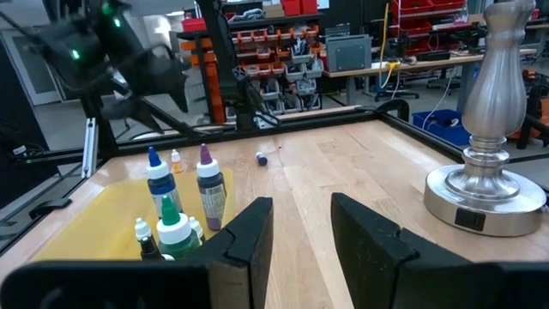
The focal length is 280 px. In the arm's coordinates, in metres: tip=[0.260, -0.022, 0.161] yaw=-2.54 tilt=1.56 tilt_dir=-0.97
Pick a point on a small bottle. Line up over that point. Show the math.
Small bottle: pixel (210, 176)
Going straight down, the gripper lands: below the picture
Gap right in the picture ≈ -0.103 m
Gap up in the picture ≈ 0.222 m
Picture right, in the arm's axes = (cos(yaw), sin(yaw)) = (cos(-2.54), sin(-2.54)) = (-0.824, -0.566)
Picture up, in the arm's axes = (-sin(yaw), cos(yaw)) = (0.566, -0.824)
Move = gap right · picture right + gap up · picture up = -0.103 · (-0.824, -0.566) + 0.222 · (0.566, -0.824) = (0.211, -0.125) m
Target = tip + move = (0.260, -0.022) + (0.211, -0.125) = (0.471, -0.147) m
Distance to move = √(0.211² + (-0.125)²) = 0.245 m
Lined up before moving (within 0.02 m)? 0.245 ≥ 0.02, so no
